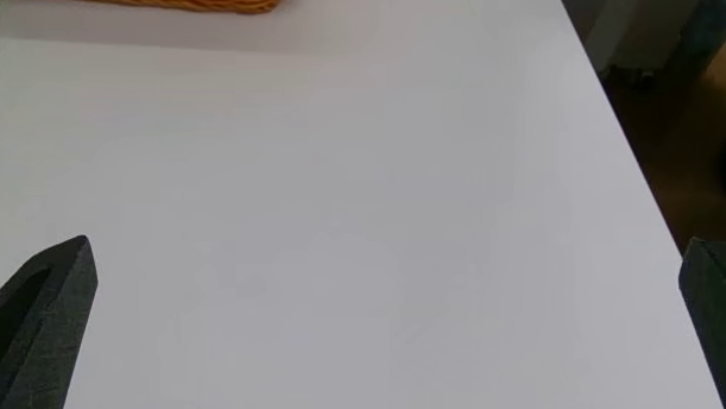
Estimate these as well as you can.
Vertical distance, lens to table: 311 mm
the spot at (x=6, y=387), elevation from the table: 231 mm
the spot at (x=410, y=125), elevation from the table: 0 mm
